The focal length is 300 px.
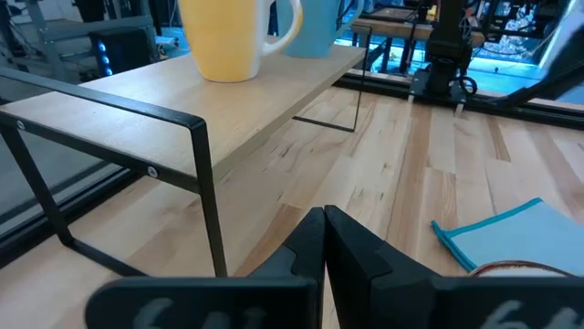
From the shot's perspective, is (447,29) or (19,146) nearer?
(19,146)

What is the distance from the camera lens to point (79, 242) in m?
0.31

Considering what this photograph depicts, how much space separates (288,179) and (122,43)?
3379mm

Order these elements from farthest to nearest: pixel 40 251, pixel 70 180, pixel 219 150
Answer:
pixel 70 180, pixel 40 251, pixel 219 150

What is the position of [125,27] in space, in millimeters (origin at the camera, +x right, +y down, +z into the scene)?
(-1797, -1479, 3100)

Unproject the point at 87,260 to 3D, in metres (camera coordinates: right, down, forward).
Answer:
(-0.207, 0.092, 0.292)

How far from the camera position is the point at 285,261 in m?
0.07

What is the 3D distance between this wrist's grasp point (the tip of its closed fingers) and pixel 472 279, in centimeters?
7.5

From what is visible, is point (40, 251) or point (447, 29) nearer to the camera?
point (40, 251)

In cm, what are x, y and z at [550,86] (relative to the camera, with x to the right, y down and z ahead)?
(53.0, -16.8, 60.6)

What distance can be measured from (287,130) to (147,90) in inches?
12.20

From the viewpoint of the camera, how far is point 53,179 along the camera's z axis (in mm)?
1751

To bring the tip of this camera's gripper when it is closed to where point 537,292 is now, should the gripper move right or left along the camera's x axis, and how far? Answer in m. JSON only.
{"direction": "right", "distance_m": 0.019}

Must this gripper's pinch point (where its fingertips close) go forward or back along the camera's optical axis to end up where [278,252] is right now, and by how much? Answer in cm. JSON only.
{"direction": "back", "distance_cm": 4.0}

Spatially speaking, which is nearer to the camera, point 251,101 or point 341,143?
point 251,101

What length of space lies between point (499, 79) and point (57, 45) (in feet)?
15.88

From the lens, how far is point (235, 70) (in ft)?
0.97

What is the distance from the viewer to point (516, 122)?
641mm

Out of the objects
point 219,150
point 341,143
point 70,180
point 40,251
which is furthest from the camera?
point 70,180

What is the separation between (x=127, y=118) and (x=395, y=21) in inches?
81.46

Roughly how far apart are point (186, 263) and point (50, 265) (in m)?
0.13

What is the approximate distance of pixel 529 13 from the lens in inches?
66.36

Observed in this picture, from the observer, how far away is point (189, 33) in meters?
0.28

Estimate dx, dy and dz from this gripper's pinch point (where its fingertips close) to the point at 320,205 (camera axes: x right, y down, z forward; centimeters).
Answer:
(2.3, 2.9, 26.8)

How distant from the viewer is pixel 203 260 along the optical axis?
0.978 ft

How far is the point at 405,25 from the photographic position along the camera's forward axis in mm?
1844

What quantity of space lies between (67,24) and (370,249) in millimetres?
3878
